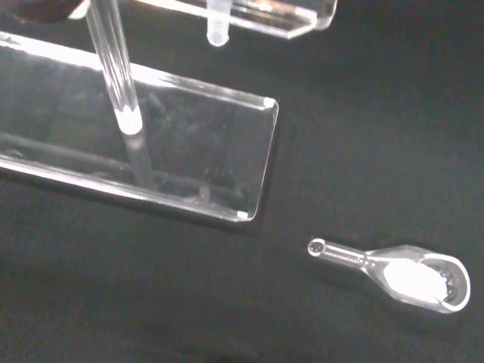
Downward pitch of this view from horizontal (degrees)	68
